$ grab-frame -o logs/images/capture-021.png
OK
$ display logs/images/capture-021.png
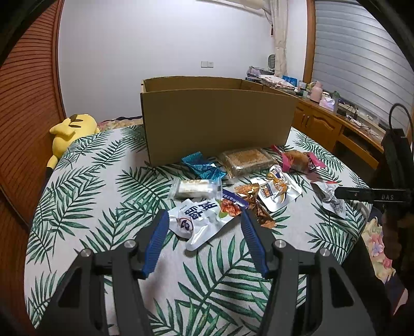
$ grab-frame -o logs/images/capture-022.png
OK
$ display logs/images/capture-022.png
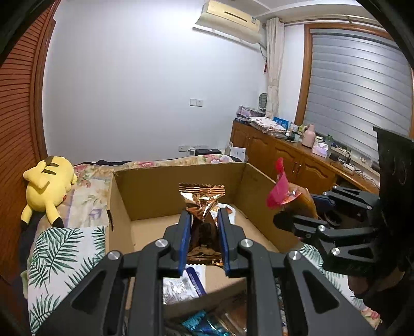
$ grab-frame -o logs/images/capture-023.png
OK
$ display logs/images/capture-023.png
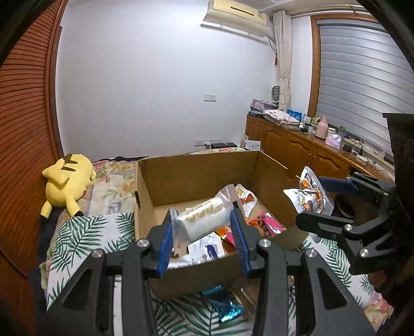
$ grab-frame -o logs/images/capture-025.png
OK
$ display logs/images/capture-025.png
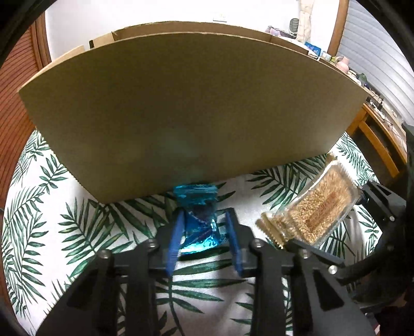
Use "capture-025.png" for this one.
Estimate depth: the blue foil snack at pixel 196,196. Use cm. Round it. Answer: 13 centimetres
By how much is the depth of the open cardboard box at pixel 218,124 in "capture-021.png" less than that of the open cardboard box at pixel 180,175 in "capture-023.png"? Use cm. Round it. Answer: 10 centimetres
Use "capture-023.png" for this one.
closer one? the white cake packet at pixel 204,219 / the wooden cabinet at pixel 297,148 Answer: The white cake packet
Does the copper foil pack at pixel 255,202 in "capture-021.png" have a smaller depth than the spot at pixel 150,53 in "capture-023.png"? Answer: Yes
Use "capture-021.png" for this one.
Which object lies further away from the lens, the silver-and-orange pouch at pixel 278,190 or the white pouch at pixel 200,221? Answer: The silver-and-orange pouch
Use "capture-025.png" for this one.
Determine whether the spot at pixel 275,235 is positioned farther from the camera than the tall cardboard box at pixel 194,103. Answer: Yes
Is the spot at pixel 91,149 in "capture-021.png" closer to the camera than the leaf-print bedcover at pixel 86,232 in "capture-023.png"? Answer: No
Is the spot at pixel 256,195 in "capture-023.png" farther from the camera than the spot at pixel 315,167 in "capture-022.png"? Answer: No
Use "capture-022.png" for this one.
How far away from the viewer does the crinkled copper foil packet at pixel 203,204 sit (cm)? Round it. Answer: 12 centimetres
